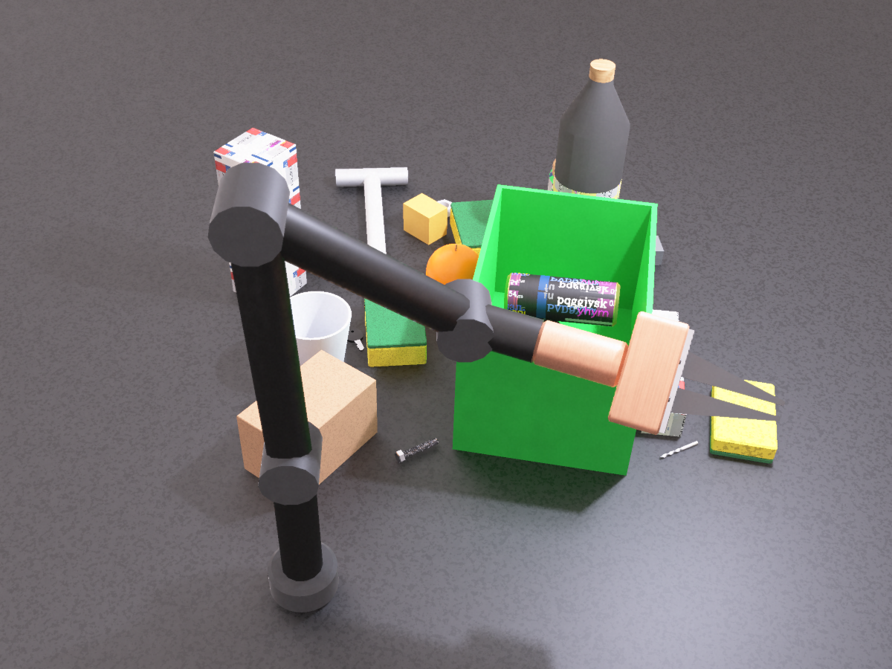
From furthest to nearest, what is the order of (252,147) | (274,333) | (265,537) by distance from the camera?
(252,147), (265,537), (274,333)

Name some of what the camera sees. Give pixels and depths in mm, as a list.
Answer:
- bolt [415, 450]: 1177 mm
- sponge [392, 337]: 1277 mm

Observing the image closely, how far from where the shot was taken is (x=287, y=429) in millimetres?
867

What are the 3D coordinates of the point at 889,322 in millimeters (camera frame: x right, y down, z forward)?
(594, -16, 1384)

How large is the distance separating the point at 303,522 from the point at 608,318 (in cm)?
45.3

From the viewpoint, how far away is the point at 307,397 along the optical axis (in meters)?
1.13

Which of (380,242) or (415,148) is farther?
(415,148)

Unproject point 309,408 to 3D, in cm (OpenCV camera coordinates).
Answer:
(-14.7, 8.0, 111.5)

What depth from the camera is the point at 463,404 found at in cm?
114.0

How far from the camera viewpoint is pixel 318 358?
117.4cm

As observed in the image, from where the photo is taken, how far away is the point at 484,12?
2086 millimetres

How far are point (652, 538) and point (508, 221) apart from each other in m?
0.45

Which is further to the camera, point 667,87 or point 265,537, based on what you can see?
point 667,87

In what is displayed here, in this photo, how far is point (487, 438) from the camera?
3.835 ft

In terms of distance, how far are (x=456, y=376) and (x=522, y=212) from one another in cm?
29.6

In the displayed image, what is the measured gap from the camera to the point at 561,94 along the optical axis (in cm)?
183.5

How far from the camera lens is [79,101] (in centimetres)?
177.2

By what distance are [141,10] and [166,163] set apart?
58.4cm
